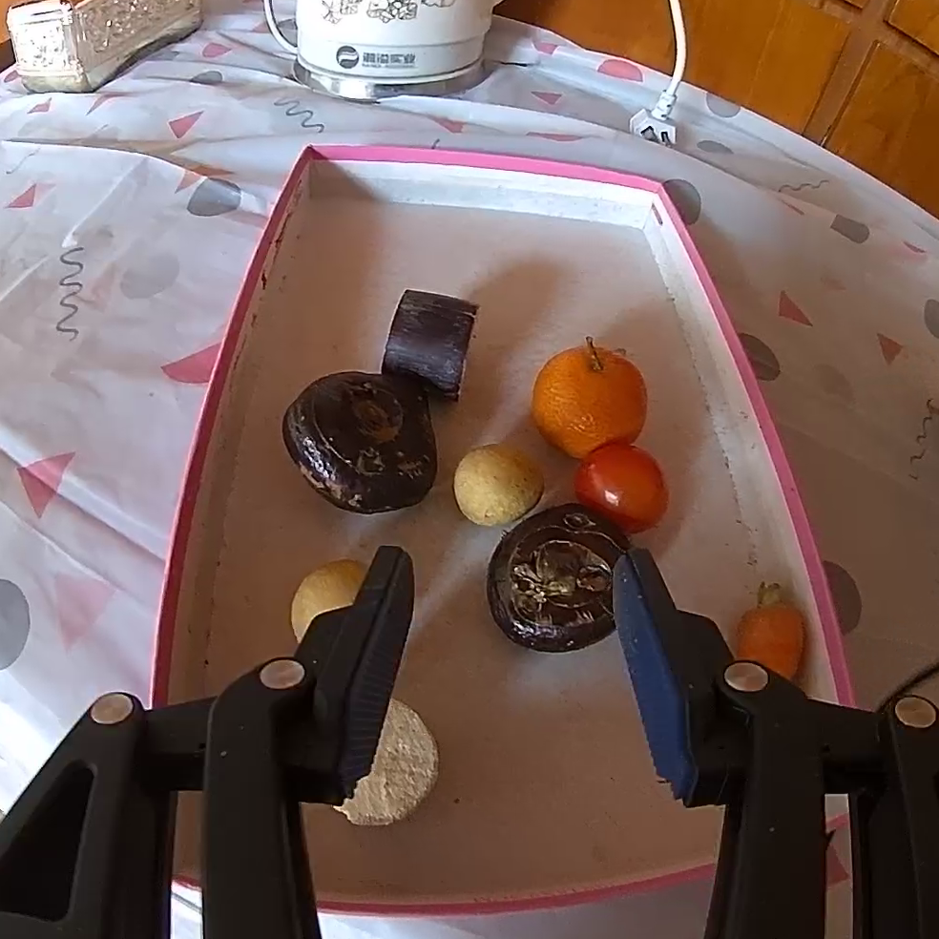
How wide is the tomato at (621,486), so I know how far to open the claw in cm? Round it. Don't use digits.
Three centimetres.
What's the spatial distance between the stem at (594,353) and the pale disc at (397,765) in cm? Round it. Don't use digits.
Thirteen centimetres.
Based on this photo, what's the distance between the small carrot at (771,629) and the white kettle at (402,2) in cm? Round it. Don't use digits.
Thirty-nine centimetres.
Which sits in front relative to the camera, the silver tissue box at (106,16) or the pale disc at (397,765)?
The pale disc.
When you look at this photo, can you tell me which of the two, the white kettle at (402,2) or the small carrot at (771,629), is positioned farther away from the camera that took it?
The white kettle.
